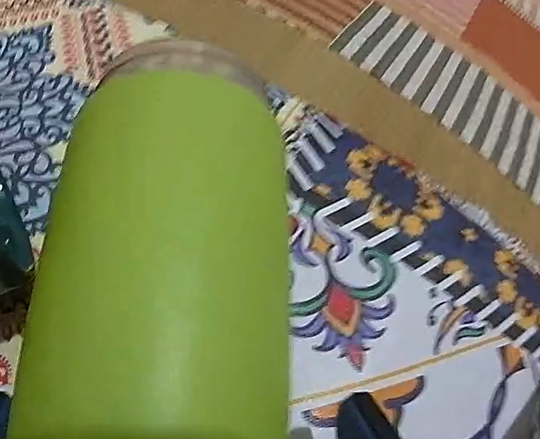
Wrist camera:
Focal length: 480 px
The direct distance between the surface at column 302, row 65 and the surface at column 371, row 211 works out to 31.7 centimeters.
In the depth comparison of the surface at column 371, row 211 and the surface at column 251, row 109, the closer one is the surface at column 251, row 109.
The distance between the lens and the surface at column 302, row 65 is 45.8 centimeters.
